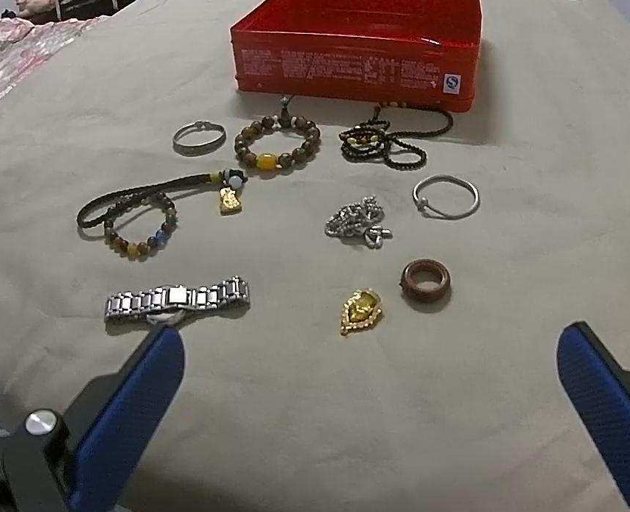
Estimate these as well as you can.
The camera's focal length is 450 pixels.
Work out how much farther the red tin at (359, 45) lies from the camera than the steel watch at (178, 300) does.
A: 4.2in
B: 18.7in
C: 11.3in
D: 6.9in
-> A
From this vantage point, how far off is the bed at (591, 178)?
A: 12.6in
B: 24.8in
-> A
the gold pendant at (362, 310) or the gold charm at (230, 202) nearer to camera
A: the gold charm
B: the gold pendant
-> B
